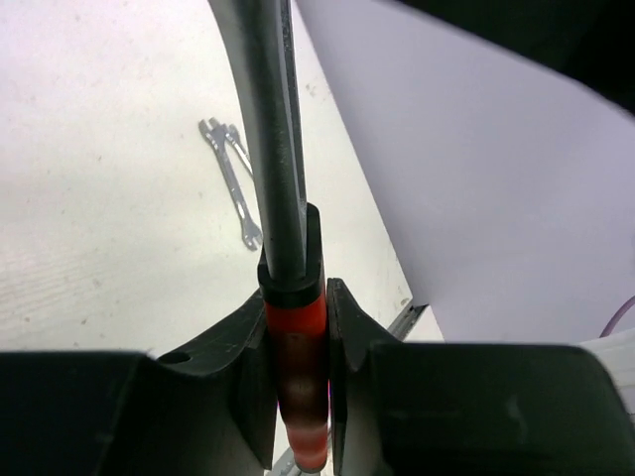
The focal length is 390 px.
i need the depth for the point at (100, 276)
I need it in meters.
Close to 0.281 meters.
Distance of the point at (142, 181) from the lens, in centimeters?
Around 33.8 centimeters.
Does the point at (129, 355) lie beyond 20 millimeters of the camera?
yes
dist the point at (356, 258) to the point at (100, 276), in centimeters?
~41.9 centimeters
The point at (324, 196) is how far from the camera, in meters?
0.617 meters from the camera.
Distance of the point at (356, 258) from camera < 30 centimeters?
no
